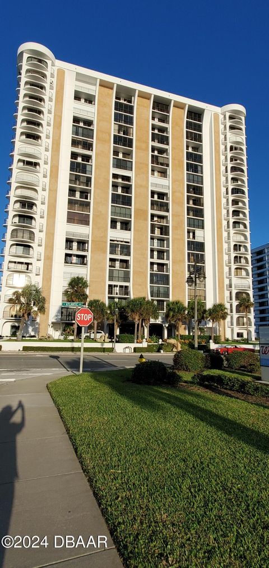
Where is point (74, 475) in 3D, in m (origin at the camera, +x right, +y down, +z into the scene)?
(-0.83, 2.63, 4.10)

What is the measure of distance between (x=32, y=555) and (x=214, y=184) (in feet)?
234

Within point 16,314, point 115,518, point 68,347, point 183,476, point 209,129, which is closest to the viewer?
point 115,518

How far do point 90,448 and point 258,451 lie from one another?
2677 mm

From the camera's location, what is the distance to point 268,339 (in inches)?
459

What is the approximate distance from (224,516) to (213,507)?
0.53 feet

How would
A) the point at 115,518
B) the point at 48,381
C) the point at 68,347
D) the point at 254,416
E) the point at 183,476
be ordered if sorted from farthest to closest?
the point at 68,347 > the point at 48,381 > the point at 254,416 > the point at 183,476 > the point at 115,518

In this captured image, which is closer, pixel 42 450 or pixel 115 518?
pixel 115 518

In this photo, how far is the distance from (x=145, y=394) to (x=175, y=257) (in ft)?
171

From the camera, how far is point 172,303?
173ft

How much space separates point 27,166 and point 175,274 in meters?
33.8

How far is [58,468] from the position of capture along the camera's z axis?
4328mm

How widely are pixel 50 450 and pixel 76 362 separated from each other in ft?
59.2

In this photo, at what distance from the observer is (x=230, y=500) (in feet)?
10.9

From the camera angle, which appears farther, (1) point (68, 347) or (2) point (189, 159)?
(2) point (189, 159)

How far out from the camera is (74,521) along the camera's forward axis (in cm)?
305

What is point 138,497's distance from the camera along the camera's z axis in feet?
11.0

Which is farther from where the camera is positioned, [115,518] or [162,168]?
[162,168]

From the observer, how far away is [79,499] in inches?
136

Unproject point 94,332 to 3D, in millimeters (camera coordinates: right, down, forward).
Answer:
(-6590, 7973, 49000)

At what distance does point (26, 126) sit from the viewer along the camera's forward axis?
5391 cm

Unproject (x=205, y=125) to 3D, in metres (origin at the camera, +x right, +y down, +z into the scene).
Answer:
(16.71, -37.16, 69.69)

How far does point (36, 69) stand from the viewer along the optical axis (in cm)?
5591
